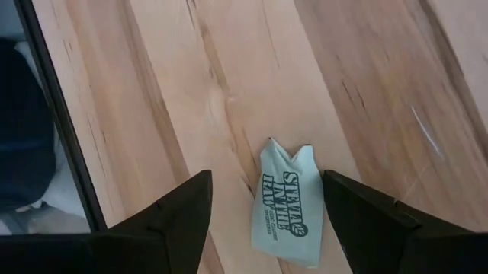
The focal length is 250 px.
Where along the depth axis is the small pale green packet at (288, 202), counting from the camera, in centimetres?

10.6

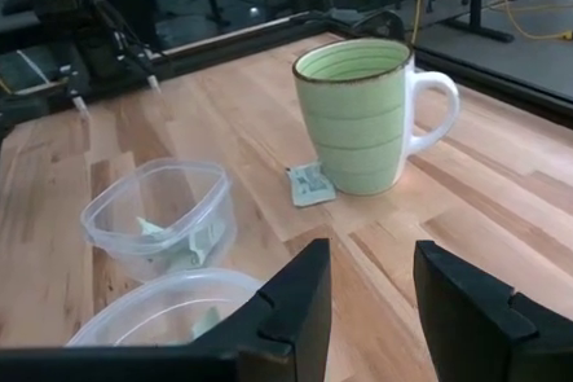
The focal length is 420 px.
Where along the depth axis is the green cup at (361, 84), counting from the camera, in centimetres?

27.1

